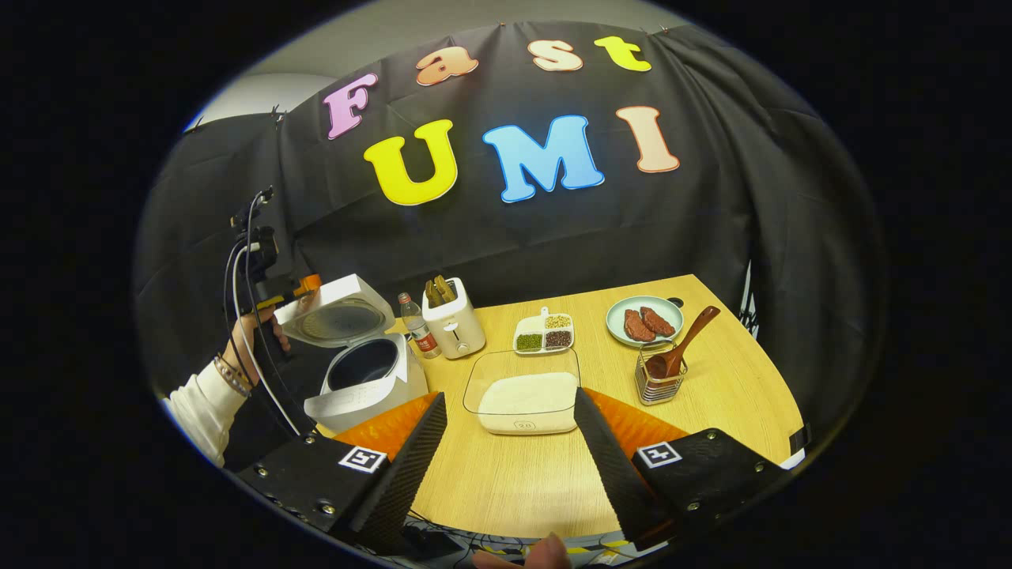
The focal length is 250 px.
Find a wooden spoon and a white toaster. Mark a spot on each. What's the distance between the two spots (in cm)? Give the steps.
Wooden spoon: pixel (666, 362), depth ≈ 36.3 cm
White toaster: pixel (451, 318), depth ≈ 59.8 cm
Gap in the image plane ≈ 41.6 cm
Depth gap = 59.8 - 36.3 = 23.5 cm
Total distance = sqrt(gap in the image plane^2 + depth gap^2) = sqrt(41.6^2 + 23.5^2) = 47.8 cm
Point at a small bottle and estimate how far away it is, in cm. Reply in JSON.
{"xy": [416, 325], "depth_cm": 62.6}
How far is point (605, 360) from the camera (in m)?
0.533
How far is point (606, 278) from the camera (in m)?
0.889
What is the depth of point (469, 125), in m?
0.653
